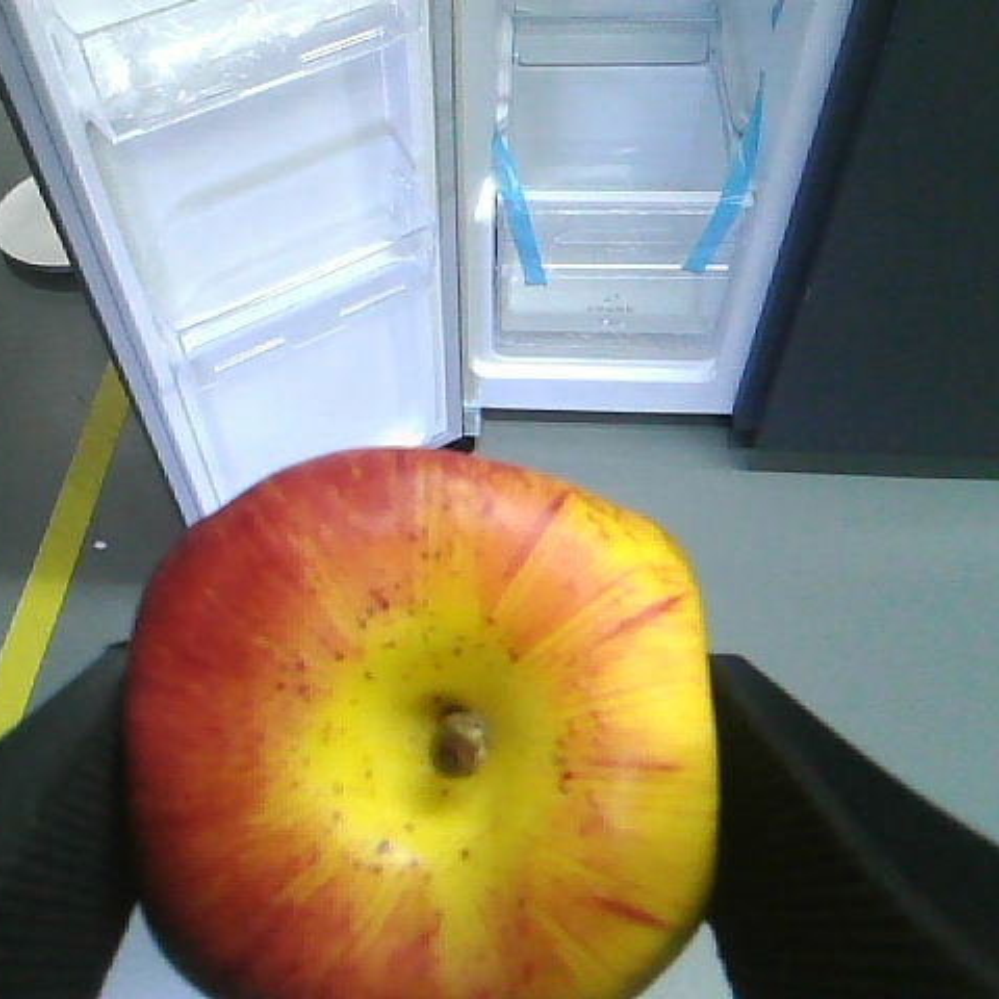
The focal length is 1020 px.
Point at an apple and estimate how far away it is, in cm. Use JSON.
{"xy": [423, 739], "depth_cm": 10.3}
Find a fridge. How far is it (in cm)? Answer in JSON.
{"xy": [359, 223], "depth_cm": 100.4}
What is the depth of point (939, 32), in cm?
88.4
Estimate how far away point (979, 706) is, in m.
1.159
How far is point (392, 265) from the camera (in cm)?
103.6
